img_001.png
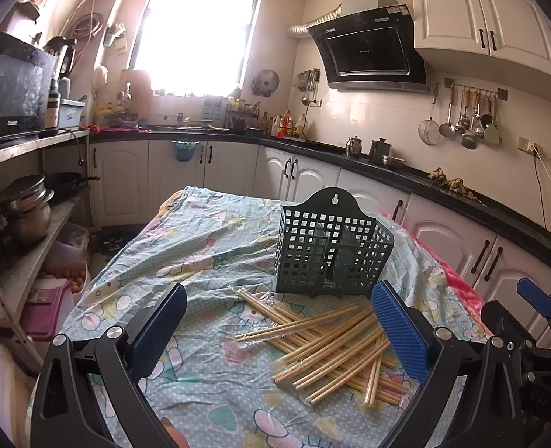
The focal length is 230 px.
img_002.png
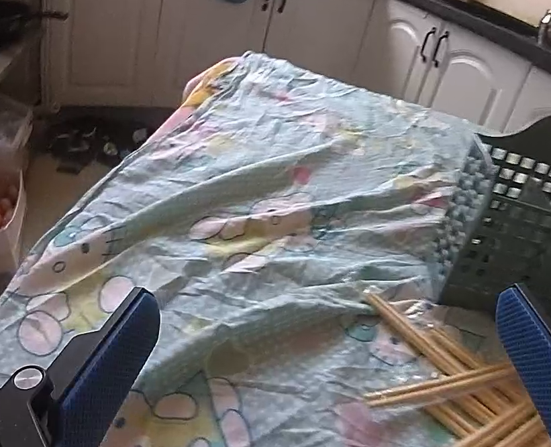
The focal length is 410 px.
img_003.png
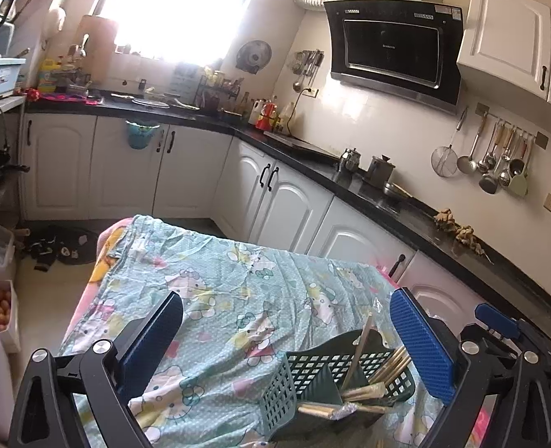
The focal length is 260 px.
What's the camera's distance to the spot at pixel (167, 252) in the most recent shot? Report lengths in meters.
0.5m
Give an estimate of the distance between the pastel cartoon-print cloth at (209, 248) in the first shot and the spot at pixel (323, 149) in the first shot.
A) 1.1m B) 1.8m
A
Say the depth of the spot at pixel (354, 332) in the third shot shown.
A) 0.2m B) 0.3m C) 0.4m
B
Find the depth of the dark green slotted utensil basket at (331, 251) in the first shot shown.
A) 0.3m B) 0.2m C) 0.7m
A
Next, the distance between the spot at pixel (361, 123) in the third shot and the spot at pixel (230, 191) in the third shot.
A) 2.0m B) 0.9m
B
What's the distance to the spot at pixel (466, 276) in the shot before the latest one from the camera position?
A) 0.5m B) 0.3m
B
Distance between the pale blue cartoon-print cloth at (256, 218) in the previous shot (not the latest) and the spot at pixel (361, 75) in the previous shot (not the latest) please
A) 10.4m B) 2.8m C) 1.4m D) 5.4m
C
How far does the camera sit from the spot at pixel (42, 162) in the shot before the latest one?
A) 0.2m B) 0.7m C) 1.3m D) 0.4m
C
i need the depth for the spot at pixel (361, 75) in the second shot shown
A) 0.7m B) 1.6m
B
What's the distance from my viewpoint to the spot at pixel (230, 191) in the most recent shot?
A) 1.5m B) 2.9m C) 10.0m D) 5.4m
A
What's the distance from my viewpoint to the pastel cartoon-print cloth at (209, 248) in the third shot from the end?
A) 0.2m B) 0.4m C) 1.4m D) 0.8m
B
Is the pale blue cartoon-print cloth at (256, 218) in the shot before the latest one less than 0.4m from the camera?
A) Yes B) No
A
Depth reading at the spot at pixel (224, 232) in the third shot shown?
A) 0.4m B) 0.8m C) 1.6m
C
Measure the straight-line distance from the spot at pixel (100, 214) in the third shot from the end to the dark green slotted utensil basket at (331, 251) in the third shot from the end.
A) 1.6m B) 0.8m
A
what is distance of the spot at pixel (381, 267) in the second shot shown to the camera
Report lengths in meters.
0.3m
